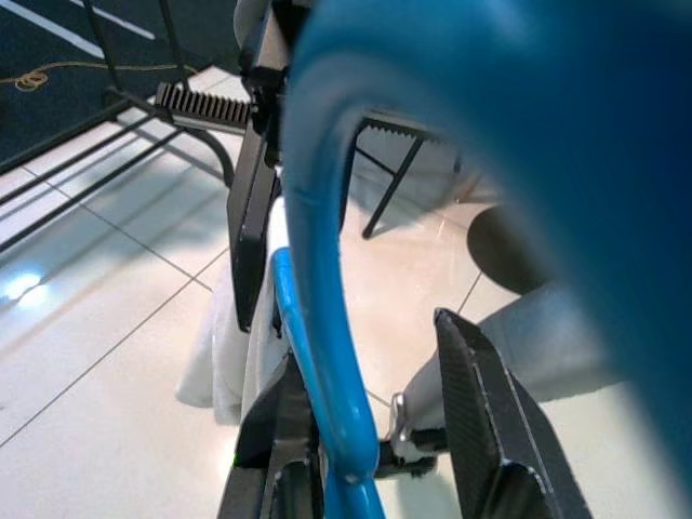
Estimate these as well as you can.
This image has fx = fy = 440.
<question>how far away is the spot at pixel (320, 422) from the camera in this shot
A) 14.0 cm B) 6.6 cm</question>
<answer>B</answer>
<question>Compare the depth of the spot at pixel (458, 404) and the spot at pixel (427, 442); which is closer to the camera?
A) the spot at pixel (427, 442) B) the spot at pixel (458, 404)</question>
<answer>B</answer>
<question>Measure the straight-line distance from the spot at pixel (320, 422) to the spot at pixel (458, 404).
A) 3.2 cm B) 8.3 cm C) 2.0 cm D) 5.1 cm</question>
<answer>A</answer>
